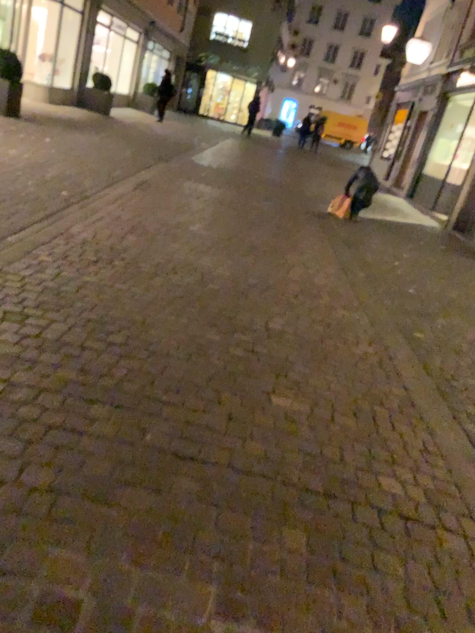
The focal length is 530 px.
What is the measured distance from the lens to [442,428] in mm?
2918

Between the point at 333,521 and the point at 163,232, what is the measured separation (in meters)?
3.57

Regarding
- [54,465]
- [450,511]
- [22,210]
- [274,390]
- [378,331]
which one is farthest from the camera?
[22,210]

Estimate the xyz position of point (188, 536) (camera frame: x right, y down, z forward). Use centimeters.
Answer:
(-15, 71, 165)

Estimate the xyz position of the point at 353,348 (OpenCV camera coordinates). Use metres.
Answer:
(0.80, 0.27, 3.61)

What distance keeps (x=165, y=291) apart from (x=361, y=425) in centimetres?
160

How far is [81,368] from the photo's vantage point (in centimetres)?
241

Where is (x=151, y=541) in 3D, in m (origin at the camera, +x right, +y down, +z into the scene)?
(-0.26, 0.70, 1.59)

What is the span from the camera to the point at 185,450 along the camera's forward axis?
2.05 meters

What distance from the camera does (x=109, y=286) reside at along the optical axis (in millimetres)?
3414

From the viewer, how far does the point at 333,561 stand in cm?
173

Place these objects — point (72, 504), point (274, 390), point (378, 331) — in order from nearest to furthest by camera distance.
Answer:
point (72, 504) < point (274, 390) < point (378, 331)

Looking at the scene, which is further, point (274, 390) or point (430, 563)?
point (274, 390)

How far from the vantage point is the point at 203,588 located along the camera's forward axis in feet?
4.87

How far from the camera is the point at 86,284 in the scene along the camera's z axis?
3.37 metres

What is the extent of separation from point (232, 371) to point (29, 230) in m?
2.34

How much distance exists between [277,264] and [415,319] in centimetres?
132

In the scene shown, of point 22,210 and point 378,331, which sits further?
point 22,210

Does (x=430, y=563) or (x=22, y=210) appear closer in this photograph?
(x=430, y=563)

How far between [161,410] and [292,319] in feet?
5.53

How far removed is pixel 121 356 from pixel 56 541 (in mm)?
1184

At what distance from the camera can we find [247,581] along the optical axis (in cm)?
156

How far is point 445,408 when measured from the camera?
3174mm
